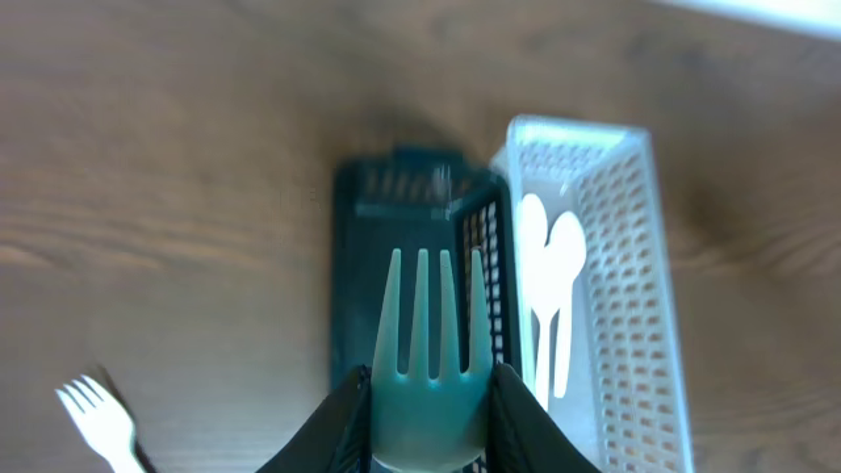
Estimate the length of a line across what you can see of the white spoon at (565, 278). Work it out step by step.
Physical size ≈ 17.3 cm
Endpoints: (559, 397), (569, 212)
Size in pixels = sqrt((569 - 559)^2 + (397 - 212)^2) = 185 px
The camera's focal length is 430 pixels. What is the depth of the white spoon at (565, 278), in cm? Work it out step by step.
Depth = focal length * physical size / size in pixels = 430 * 17.3 / 185 = 40.2 cm
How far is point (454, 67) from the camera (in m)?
0.424
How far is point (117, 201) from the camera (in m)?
0.320
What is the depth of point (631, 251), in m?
0.359
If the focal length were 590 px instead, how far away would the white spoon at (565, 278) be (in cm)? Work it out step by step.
Depth = focal length * physical size / size in pixels = 590 * 17.3 / 185 = 55.2 cm
